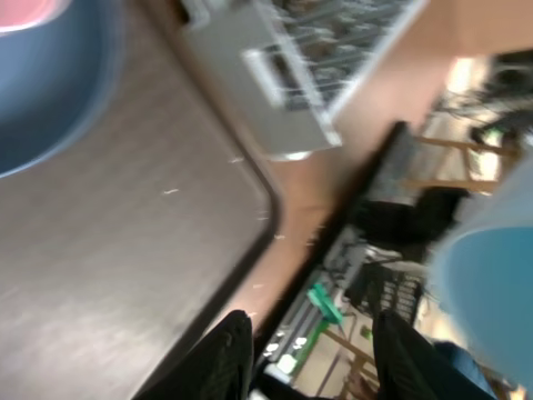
[request] Tell me how the hand must move, in its own frame, to be at the dark blue plate at pixel (33,78).
[reply] Left: 18.4 cm; up: 4.0 cm; forward: 17.9 cm
